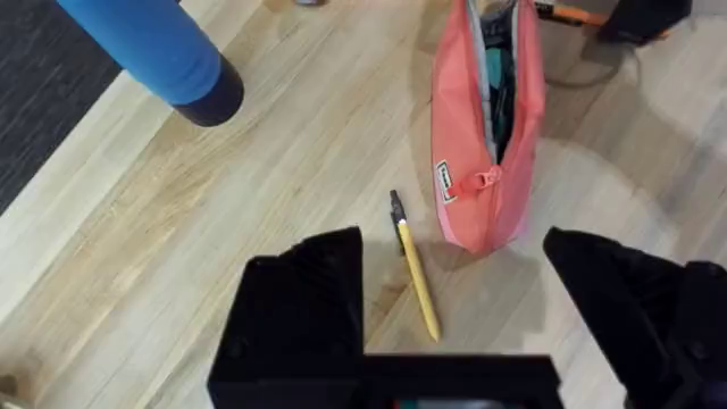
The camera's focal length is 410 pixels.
Seen from the camera, point (56, 81) lies at a depth of 148.4 cm.
The depth at point (426, 288) is 38.7 cm.
Seen from the camera, point (337, 58) lies at a depth of 45.0 cm.
The estimated depth of point (577, 335) from the camera is 37.1 cm.
Taking depth into account, point (577, 335) and point (578, 28) are 30.5 cm apart.
Measured in 3D, the distance from point (56, 81) to point (325, 220) is 157.4 cm.
Point (426, 288) and point (337, 58) sit about 26.0 cm from each other.
The z-distance from the camera to point (403, 335) is 38.8 cm.
